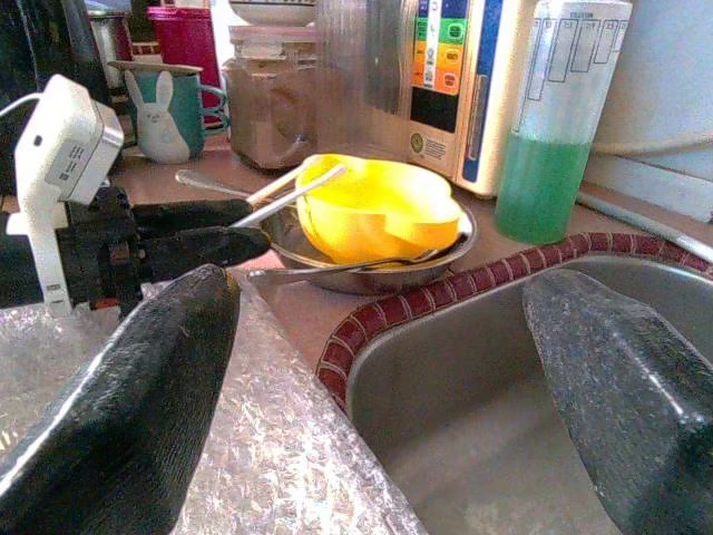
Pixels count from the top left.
The estimated depth of the spot at pixel (64, 221) from the camera is 8 inches.
Of the spot at pixel (646, 283) and the spot at pixel (330, 470), the one in front from the camera's view is the spot at pixel (330, 470).
Seen from the camera, the spot at pixel (40, 381) lies at a depth of 8 inches.
The real-world distance between the spot at pixel (311, 186) and the spot at pixel (646, 283) is approximately 11 inches.
The distance between the lens and the spot at pixel (293, 45) is 17 inches.
The estimated distance from the spot at pixel (331, 453) to the spot at pixel (64, 221) is 6 inches.
The spot at pixel (311, 186) appears at a camera distance of 12 inches.
In camera coordinates, the spot at pixel (331, 453) has a depth of 7 inches.
